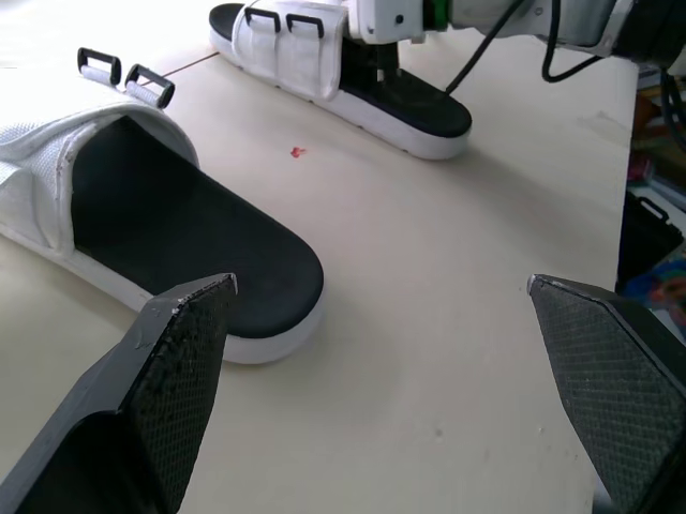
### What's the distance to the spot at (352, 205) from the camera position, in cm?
27.5

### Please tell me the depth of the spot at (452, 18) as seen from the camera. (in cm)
27.7

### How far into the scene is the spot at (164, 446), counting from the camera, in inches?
2.6

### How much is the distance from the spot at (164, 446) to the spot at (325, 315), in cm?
15.5

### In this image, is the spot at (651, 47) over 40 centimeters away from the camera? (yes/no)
No

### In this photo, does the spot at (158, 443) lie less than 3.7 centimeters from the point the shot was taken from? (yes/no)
No

